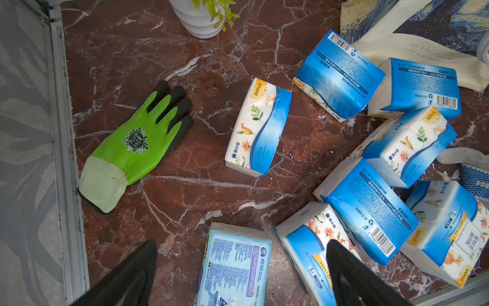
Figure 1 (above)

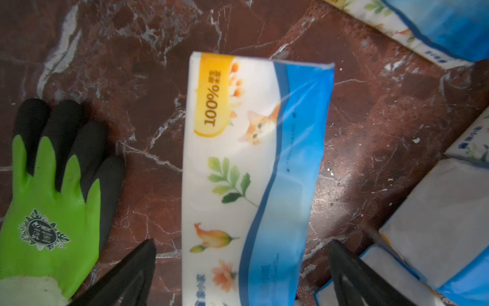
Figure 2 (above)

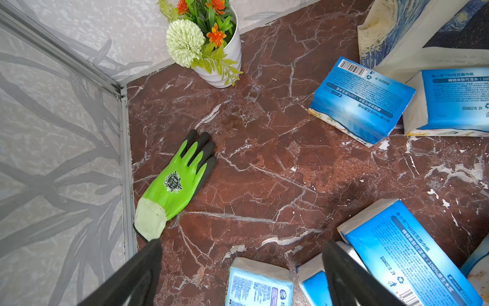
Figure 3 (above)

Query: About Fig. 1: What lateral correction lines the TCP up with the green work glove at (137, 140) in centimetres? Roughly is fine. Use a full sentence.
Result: The lateral move that lines the hand up with the green work glove at (137, 140) is 19 cm to the left.
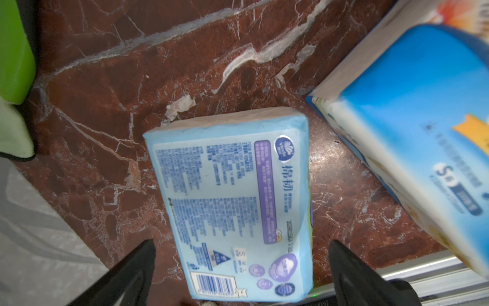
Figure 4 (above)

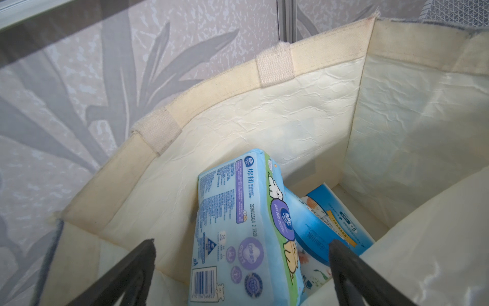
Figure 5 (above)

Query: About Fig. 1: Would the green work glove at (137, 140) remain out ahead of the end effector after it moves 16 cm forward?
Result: yes
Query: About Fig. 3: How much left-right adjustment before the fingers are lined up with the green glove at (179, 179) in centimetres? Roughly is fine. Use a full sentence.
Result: With respect to the gripper tips, the lateral displacement of the green glove at (179, 179) is 14 cm to the left.
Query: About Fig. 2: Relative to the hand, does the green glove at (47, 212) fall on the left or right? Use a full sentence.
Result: Relative to my fingers, the green glove at (47, 212) is on my left.
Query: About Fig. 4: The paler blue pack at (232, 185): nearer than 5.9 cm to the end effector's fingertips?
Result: yes
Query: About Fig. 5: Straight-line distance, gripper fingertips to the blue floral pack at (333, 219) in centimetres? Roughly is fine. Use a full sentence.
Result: The Euclidean distance from the gripper fingertips to the blue floral pack at (333, 219) is 22 cm.
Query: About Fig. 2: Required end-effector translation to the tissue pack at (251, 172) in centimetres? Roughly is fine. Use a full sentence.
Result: Seen from the gripper's frame, the fingertips reach the tissue pack at (251, 172) by moving 0 cm to the right, 4 cm up and 1 cm forward.
